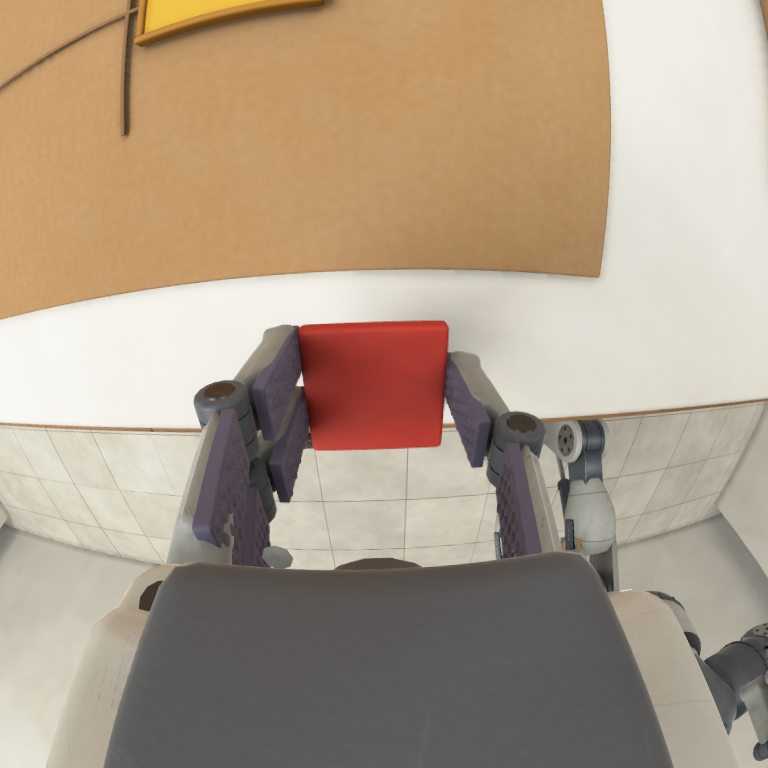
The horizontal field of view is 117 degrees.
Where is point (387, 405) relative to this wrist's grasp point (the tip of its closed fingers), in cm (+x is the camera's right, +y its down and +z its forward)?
(0.5, 0.4, 1.3)

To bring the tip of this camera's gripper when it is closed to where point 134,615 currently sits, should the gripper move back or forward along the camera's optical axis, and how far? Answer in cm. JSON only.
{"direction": "back", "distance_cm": 9.8}

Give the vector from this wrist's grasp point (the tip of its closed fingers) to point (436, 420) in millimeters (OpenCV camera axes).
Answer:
(24, 10, 17)

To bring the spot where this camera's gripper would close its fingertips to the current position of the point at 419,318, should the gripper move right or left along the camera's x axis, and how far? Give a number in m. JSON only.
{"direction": "right", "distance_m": 0.022}

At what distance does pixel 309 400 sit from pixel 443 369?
0.173 ft

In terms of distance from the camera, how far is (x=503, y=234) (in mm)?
173

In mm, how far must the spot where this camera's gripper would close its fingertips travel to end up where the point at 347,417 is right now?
21

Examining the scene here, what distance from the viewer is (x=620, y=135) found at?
0.481 feet

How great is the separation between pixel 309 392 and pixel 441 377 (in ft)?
0.166

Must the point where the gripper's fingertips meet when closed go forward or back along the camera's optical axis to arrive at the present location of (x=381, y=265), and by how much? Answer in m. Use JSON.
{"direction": "forward", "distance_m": 0.047}

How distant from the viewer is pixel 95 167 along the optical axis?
5.50 inches

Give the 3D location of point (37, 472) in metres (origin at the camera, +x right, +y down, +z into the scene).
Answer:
(-1.692, 0.432, 1.239)

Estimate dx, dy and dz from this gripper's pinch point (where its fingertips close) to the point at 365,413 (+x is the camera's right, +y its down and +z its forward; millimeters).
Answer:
(-4, 7, 15)

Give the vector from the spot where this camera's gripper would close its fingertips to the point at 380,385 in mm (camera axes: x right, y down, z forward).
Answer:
(2, -4, 9)

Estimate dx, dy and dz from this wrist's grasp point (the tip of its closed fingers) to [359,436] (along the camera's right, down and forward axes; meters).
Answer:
(-0.007, 0.017, 0.020)

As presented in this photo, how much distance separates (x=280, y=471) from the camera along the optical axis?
10.9 centimetres

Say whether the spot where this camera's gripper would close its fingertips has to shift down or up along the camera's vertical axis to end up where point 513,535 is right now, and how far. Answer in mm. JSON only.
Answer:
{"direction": "down", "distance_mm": 28}

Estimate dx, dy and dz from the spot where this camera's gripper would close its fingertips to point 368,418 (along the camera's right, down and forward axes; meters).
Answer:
(-0.003, 0.009, 0.016)

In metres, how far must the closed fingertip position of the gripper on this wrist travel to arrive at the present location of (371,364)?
0.013

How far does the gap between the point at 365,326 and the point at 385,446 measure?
53 mm
